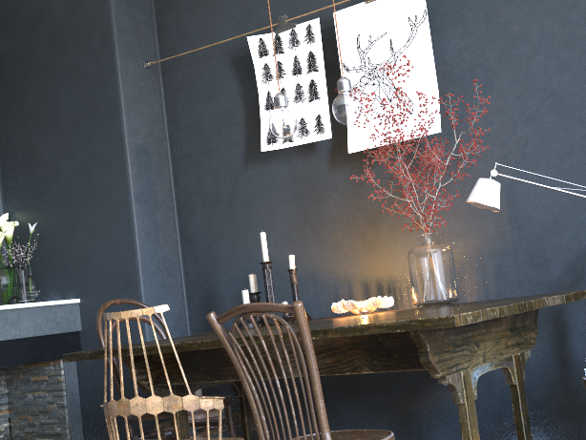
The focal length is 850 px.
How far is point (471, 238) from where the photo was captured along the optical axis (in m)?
3.48

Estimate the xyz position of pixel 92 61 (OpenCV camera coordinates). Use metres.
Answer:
(-1.06, -0.83, 4.47)

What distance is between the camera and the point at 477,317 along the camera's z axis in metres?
2.26

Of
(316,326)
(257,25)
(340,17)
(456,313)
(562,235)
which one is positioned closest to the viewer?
(456,313)

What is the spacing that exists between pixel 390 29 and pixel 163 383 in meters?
1.74

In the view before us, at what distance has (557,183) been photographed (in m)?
3.26

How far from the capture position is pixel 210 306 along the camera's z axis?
14.3 ft

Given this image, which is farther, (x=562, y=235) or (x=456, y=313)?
(x=562, y=235)

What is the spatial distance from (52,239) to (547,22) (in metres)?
2.83

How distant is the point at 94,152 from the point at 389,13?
176 centimetres

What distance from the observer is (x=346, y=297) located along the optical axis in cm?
385

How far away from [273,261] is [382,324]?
1.86m

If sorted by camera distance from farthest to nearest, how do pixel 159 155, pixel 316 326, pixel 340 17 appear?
pixel 159 155 → pixel 340 17 → pixel 316 326

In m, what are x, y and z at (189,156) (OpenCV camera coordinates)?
(-0.54, -0.34, 4.45)

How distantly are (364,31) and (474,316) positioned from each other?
1809mm

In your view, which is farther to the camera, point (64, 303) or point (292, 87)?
point (64, 303)

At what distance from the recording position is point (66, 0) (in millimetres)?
4599

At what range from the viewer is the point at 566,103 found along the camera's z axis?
128 inches

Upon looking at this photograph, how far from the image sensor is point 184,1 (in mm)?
4479

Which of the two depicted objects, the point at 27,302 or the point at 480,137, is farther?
the point at 27,302

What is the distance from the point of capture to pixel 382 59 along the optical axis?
3.63m

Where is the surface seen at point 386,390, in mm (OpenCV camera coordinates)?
(410, 753, 3723)

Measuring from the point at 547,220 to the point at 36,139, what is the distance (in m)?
2.87
